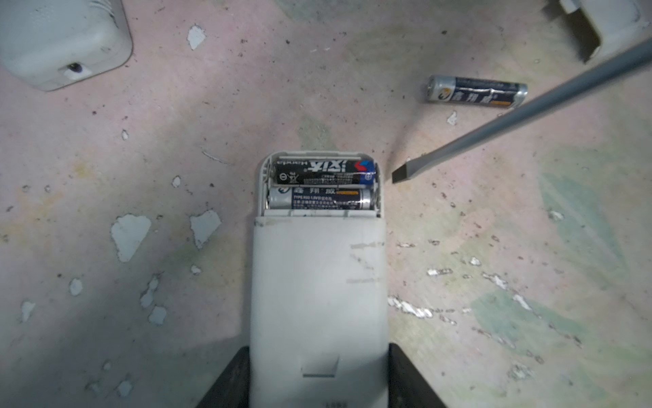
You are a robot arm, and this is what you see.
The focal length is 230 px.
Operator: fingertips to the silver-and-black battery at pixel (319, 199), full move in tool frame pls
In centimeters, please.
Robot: Right: 0.2 cm, up: 5.3 cm, forward: 2.7 cm.
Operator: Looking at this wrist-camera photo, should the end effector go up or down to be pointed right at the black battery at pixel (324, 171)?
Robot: Up.
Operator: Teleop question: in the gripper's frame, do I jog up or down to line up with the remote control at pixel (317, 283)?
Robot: Up.
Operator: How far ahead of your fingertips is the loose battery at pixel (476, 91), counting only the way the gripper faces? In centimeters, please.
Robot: 5.7 cm.
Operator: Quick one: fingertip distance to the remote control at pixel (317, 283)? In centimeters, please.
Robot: 3.1 cm.
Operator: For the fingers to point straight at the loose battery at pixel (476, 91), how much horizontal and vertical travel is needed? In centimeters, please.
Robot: Right: 7.5 cm, up: 9.1 cm.
